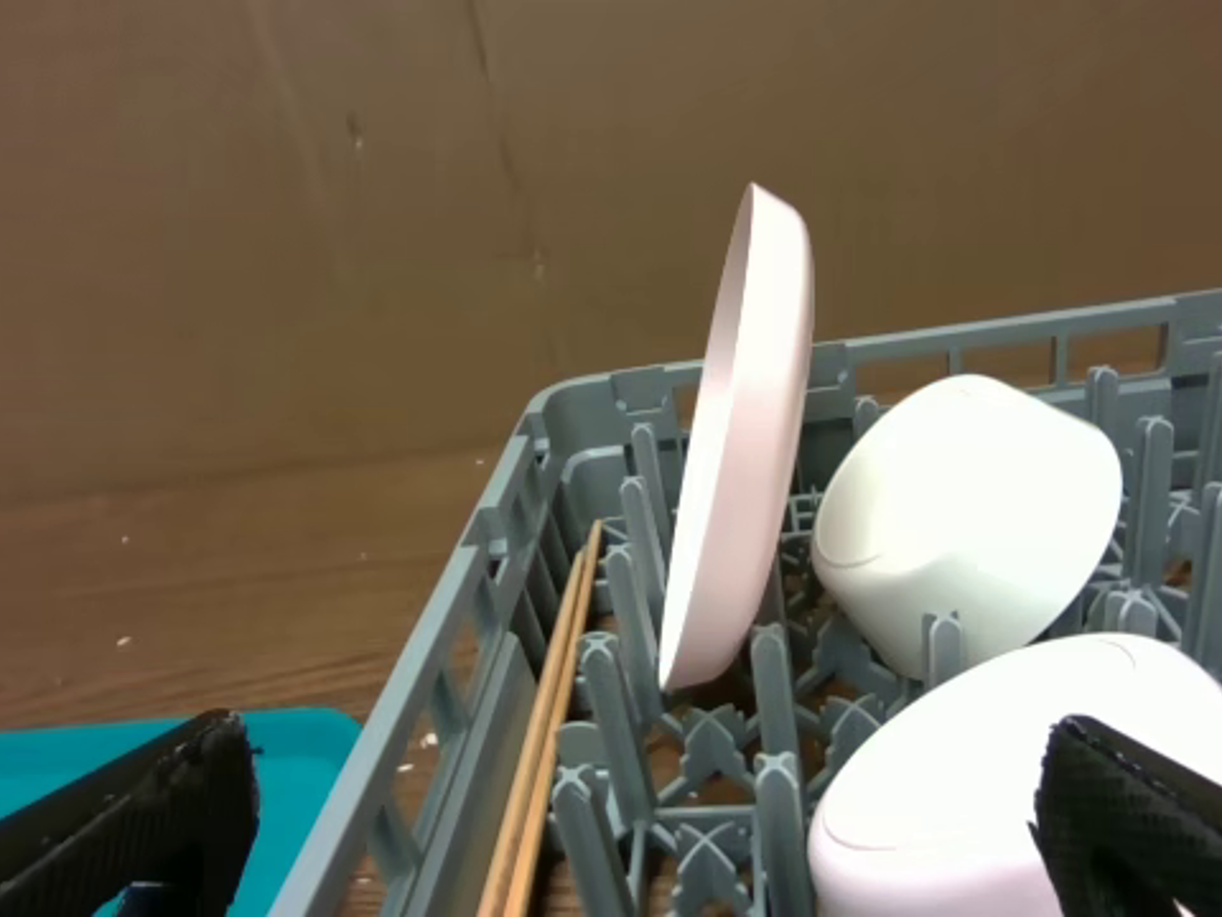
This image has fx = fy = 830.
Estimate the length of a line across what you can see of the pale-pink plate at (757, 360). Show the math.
Actual size ≈ 14.8 cm
Edges: (699, 682), (787, 203)
Size in pixels = √((787 - 699)² + (682 - 203)²) = 487 px
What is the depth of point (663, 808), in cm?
29.4
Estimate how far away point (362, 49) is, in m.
0.543
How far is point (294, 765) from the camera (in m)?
0.367
